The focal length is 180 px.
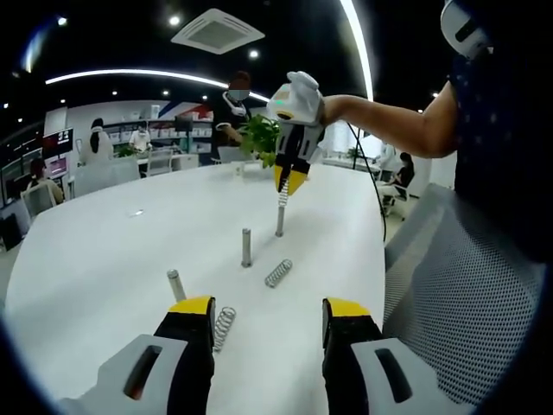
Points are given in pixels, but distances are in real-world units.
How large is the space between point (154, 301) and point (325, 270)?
24.3cm

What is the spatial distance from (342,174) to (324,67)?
10.803 ft

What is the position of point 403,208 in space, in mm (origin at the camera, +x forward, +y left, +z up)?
(3364, -2927, 108)

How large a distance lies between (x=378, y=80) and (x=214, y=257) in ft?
15.183

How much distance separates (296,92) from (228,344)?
0.310m

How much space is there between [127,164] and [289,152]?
111.6cm

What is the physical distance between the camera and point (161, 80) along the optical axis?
10.337ft

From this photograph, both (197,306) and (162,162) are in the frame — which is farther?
(162,162)

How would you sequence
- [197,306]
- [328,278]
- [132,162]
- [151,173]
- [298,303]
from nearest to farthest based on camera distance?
[197,306] → [298,303] → [328,278] → [132,162] → [151,173]

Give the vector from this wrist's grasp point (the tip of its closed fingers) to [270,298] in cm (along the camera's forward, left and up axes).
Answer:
(8.8, 0.7, -4.4)

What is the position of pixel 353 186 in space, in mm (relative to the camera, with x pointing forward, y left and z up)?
(890, -425, 144)

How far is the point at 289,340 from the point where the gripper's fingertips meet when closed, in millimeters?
76

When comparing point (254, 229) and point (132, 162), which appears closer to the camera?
point (254, 229)

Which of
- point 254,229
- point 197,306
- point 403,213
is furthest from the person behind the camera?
point 403,213

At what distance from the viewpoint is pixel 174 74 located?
8.532 ft

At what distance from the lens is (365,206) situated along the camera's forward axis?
1.904 feet

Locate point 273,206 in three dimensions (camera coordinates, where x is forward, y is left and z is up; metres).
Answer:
(0.518, -0.001, 0.021)

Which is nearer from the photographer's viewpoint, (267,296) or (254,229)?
(267,296)

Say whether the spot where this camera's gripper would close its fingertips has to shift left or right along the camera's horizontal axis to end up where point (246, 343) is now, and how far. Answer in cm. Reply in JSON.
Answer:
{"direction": "left", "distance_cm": 2.9}

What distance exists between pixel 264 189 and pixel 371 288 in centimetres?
53.9

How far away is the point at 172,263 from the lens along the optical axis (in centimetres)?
24.6

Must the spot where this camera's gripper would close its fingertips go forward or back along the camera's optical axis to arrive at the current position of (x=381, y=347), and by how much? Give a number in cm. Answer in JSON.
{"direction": "back", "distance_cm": 6.7}

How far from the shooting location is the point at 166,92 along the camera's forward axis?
3.474 m

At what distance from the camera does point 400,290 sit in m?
0.229

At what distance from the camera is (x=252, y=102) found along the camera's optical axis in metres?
4.732

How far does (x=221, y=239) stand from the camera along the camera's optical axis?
33.0 centimetres

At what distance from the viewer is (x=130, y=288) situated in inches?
6.97
